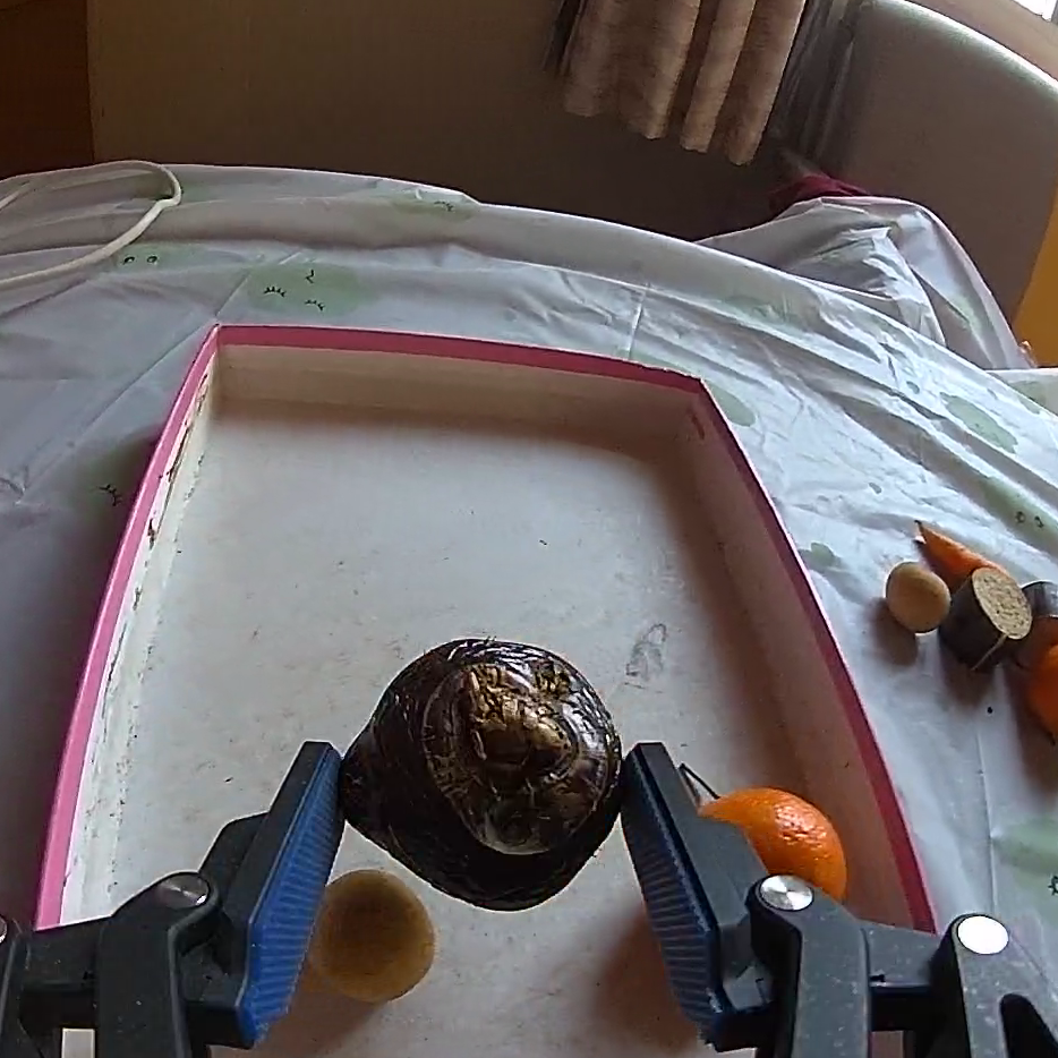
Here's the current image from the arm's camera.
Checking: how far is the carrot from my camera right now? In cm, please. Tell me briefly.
Looks like 26 centimetres.
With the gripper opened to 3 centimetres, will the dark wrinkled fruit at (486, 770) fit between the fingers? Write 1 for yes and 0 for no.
0
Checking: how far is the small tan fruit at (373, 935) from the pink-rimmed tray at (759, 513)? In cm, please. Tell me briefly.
approx 17 centimetres
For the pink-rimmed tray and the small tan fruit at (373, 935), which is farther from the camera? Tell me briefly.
Probably the pink-rimmed tray.
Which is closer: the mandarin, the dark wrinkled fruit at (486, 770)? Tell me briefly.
The dark wrinkled fruit sits closer.
